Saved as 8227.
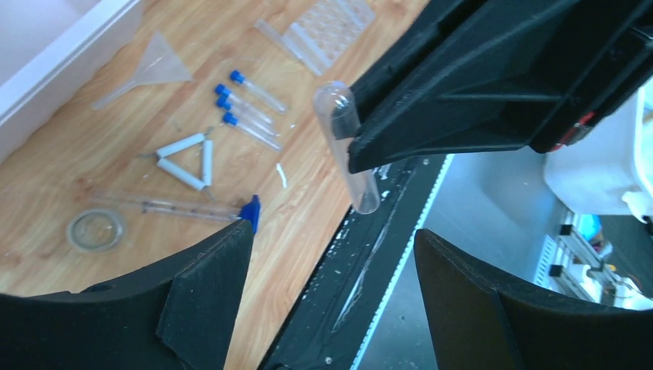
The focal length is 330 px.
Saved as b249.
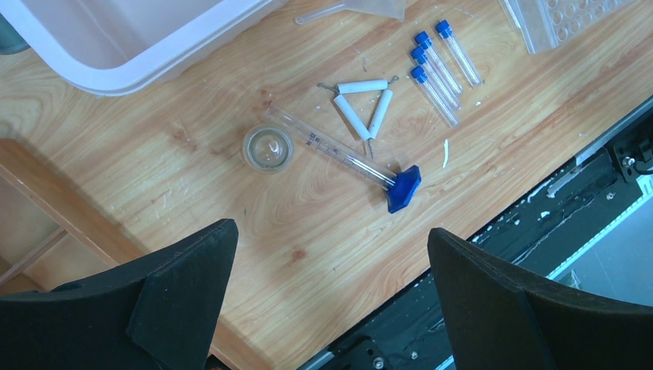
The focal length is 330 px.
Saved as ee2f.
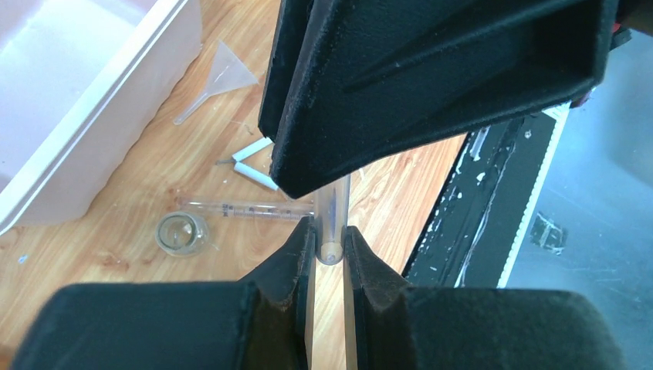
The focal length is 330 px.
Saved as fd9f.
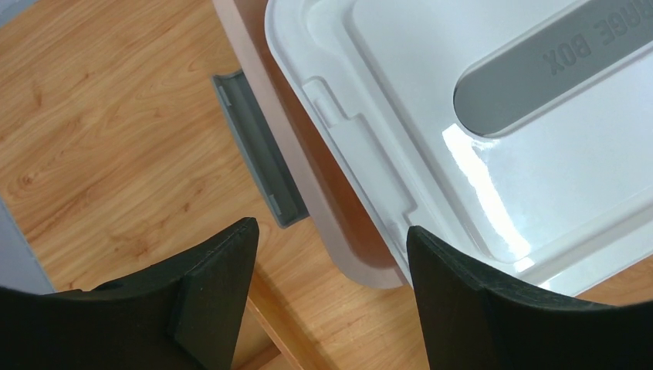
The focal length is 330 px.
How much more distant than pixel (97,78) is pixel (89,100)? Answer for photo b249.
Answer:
about 0.127 m
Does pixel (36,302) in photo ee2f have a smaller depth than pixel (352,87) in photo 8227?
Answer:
no
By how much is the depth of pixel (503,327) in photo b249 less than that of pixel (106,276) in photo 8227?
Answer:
0.261 m
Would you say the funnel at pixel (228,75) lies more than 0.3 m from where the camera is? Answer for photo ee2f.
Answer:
yes
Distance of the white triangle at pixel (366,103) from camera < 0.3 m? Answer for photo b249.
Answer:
no
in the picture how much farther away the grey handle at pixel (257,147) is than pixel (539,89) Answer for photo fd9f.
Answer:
about 0.043 m
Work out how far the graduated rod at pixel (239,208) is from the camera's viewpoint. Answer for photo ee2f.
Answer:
about 0.379 m
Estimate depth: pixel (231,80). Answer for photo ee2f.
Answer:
about 0.388 m
